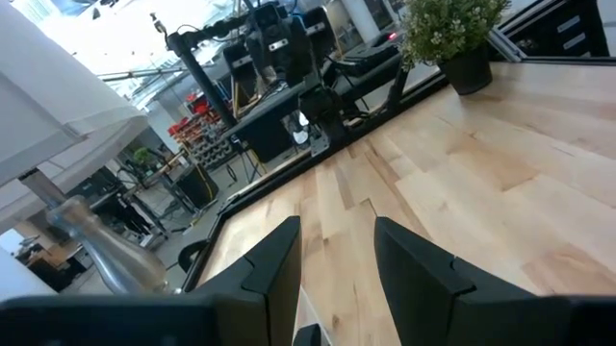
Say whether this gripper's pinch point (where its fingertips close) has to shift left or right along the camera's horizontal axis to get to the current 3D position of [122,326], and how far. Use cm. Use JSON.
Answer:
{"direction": "left", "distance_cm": 3.2}

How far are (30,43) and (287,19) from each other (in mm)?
356

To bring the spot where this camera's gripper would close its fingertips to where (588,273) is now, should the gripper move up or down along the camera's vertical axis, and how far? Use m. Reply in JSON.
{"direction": "down", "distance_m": 0.040}

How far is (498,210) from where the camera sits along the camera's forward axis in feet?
0.843

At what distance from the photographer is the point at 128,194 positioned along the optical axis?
4075 millimetres

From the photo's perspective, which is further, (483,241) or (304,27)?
(304,27)

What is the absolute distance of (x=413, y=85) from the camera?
28.91 inches

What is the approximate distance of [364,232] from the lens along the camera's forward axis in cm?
33.4

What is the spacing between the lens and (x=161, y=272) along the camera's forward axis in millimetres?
390

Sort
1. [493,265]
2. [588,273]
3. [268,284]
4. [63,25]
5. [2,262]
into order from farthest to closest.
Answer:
[63,25] → [2,262] → [493,265] → [588,273] → [268,284]

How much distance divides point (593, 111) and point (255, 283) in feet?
1.172

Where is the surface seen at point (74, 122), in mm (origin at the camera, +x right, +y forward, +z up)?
(-201, 262, 45)

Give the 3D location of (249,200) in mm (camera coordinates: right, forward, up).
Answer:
(-152, 778, -61)

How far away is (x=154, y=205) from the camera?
4.287m

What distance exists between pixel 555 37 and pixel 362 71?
1.691ft

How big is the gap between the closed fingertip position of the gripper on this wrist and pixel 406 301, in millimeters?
36

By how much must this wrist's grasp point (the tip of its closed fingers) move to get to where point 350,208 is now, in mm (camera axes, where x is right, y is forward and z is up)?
(39, 277, -21)

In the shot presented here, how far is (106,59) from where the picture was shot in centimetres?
418.8

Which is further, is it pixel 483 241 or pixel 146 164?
pixel 146 164

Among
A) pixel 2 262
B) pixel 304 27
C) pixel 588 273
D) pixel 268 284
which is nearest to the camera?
pixel 268 284

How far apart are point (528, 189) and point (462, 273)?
240 millimetres

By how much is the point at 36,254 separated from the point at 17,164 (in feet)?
15.687

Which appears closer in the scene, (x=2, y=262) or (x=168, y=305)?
(x=168, y=305)

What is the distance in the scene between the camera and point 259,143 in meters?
1.254

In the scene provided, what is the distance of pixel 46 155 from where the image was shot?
0.250 m

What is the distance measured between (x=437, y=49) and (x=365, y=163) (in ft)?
0.781

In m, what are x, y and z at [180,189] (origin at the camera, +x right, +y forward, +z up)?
(-1.715, 4.091, -0.182)
